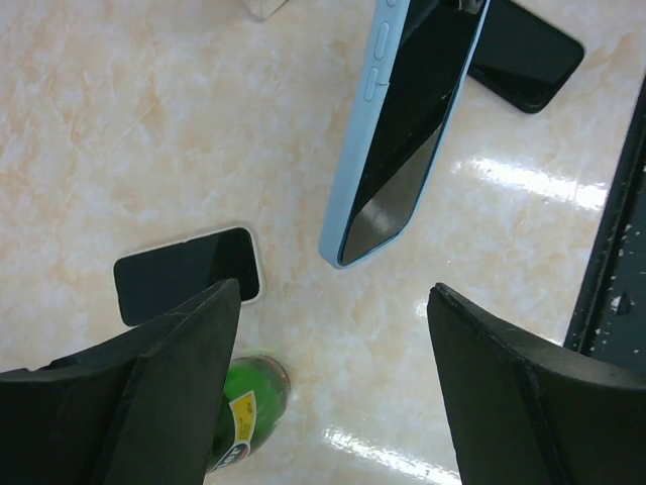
axial distance tip to the black phone seen at 526,60 ... 277 mm
the light blue case seen at 364,116 horizontal offset from tool tip ... Right by 12 mm
the black phone seen at 526,60 lateral position vs fingertips ... Right by 177 mm
axial distance tip to the light blue case seen at 364,116 ... 46 mm
